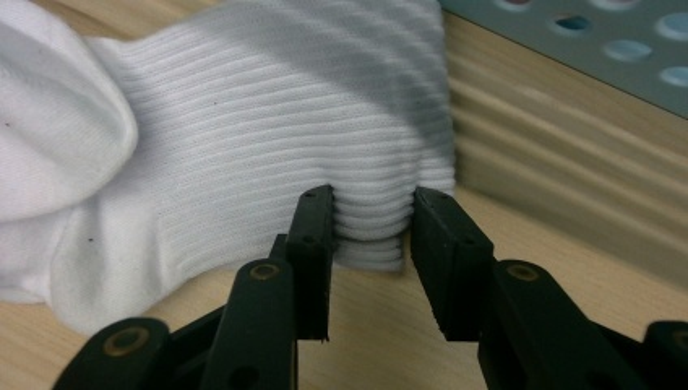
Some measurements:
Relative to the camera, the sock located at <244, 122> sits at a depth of 8.9 cm.
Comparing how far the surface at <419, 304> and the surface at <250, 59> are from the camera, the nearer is the surface at <250, 59>.
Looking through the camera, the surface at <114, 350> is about 5.2 cm away.
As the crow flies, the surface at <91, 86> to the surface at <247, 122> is 4.3 cm.
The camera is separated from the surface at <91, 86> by 9.2 cm.
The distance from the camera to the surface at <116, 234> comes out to 9.8 cm.
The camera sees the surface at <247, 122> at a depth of 8.9 cm.
